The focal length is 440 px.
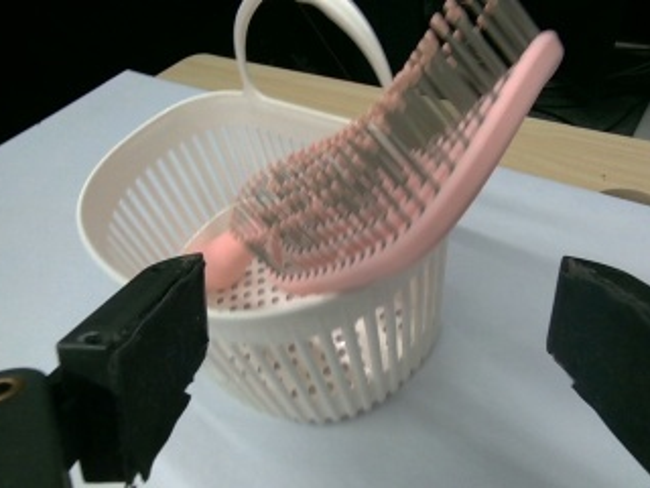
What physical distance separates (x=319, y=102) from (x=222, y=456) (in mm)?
313

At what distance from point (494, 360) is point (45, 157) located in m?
0.437

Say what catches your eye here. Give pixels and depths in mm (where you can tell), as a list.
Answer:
- white slotted basket (157, 171): 233 mm
- pink hairbrush (393, 184)

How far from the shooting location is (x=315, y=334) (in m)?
0.145

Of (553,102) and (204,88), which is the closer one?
(204,88)

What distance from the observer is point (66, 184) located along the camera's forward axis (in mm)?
388

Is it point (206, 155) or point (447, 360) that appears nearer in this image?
point (447, 360)

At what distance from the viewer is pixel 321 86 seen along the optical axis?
43.5cm

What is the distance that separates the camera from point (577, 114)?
1.380 meters

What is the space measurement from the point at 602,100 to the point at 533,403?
1.552m

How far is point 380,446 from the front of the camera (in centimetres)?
19.4

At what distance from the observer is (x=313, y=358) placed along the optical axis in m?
0.158

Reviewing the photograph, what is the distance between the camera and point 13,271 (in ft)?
1.057

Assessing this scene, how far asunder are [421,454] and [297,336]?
0.296 ft

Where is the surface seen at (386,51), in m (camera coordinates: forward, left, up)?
(1.234, -0.175, 0.540)

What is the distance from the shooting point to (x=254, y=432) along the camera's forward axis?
0.209m

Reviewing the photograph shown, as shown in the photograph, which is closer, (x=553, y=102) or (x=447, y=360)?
(x=447, y=360)

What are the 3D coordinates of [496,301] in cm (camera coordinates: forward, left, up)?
(23.0, -9.0, -3.0)
